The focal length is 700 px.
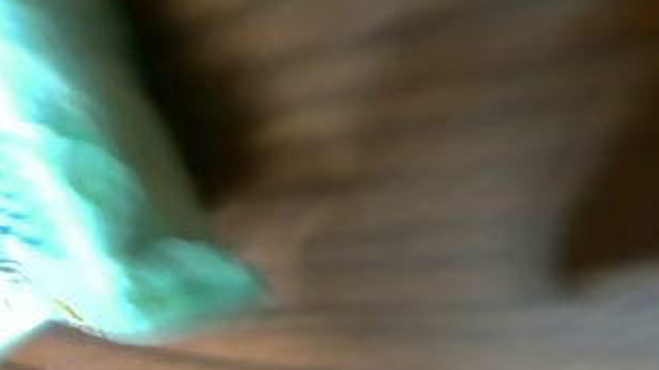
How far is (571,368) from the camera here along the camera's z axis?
4.39 inches

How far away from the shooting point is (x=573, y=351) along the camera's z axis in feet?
0.36

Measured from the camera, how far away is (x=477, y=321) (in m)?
0.12

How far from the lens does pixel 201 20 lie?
11.2cm

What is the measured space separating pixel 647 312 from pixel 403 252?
0.04m

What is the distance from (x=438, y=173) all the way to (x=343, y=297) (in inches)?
1.24

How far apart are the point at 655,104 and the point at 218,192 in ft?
0.24

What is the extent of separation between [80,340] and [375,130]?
9.2cm

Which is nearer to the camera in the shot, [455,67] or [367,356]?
[455,67]

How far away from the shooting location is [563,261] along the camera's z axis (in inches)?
4.11

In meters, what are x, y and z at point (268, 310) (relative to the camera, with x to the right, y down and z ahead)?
(-0.011, 0.024, 0.133)

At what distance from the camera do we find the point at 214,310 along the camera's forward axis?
12.3cm

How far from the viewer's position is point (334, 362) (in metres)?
0.13

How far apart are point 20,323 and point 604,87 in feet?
0.35

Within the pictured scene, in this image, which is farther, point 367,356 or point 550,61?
point 367,356

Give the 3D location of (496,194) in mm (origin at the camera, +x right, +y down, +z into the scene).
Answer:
(25, 1, 104)

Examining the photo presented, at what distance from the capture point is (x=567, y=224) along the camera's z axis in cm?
10.2

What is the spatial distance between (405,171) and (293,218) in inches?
0.92

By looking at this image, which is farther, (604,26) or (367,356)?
(367,356)

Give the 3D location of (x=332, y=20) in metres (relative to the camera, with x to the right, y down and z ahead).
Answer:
(0.001, -0.024, 0.103)

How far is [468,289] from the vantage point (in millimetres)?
113
